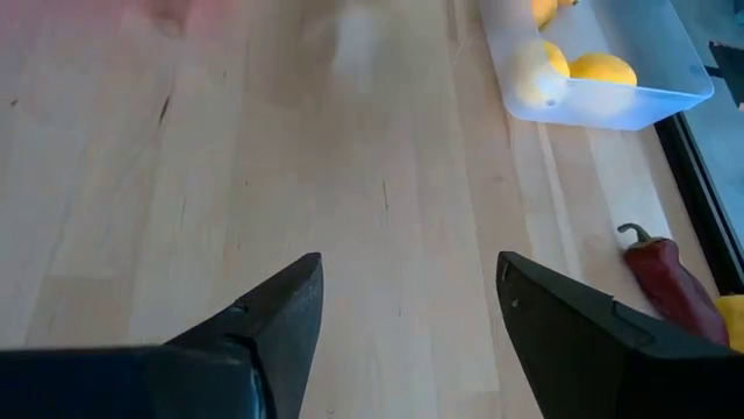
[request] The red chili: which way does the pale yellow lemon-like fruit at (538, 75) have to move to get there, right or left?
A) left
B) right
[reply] B
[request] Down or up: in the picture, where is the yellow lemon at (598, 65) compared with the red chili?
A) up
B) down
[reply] A
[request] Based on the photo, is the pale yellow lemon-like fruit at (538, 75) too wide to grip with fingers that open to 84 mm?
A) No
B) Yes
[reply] A
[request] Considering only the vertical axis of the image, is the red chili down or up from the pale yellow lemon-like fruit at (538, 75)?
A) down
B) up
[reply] A
